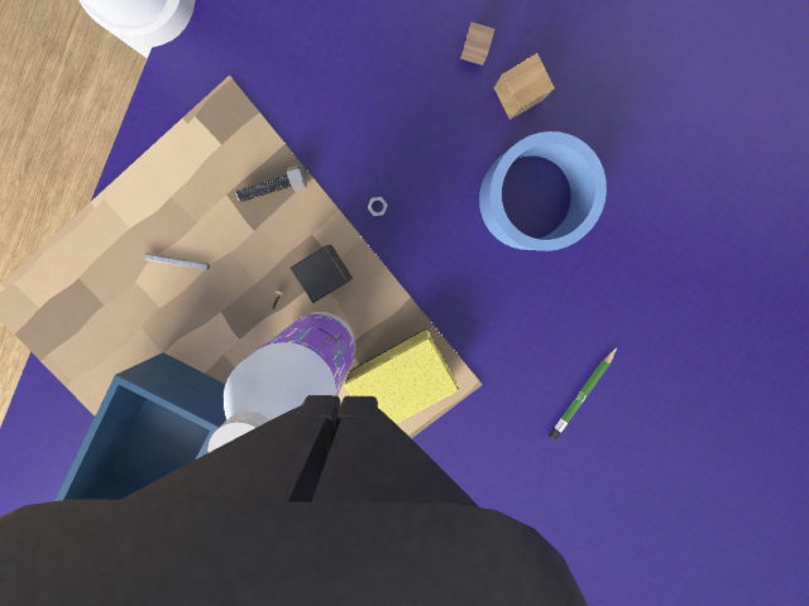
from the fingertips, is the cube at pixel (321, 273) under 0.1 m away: no
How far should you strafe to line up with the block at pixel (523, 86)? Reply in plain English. About 0.120 m to the right.
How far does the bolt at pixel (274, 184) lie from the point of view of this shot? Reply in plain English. I'd say 0.358 m.
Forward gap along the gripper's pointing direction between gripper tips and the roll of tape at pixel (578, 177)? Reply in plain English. 0.249 m in the pointing direction.
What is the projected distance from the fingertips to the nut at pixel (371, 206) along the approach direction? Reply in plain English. The nut at pixel (371, 206) is 0.263 m ahead.
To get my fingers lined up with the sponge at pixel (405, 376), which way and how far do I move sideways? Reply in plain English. For the sponge at pixel (405, 376): 0.023 m to the right.
